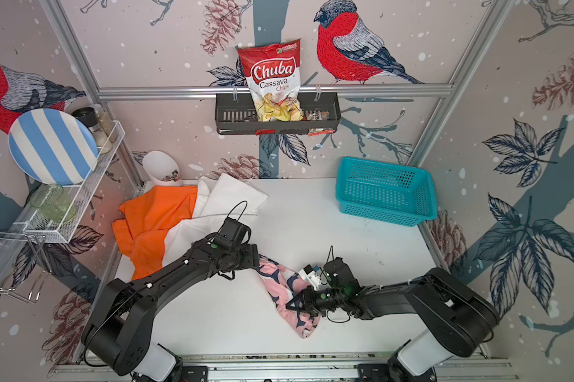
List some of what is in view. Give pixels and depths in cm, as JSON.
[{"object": "teal plastic basket", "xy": [400, 196], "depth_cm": 117.4}, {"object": "red Chuba chips bag", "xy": [273, 82], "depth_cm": 82.9}]
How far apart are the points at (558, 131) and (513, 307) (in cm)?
46.5
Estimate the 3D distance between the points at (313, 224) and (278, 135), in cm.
38.8
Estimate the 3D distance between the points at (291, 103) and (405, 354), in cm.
74.6
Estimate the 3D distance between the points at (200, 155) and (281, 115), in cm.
45.7
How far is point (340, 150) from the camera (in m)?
1.19
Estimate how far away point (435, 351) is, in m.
0.54
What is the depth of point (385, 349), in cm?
78.5
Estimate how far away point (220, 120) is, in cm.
94.9
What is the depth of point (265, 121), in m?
0.89
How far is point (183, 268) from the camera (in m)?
0.55
